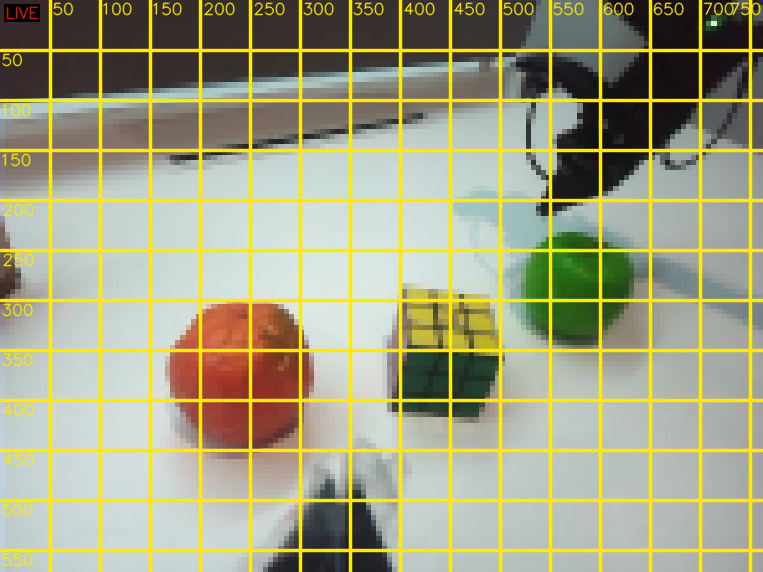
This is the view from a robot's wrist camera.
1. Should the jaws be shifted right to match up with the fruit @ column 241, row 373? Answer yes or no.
No.
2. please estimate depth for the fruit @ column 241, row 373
It's 10.3 inches away.
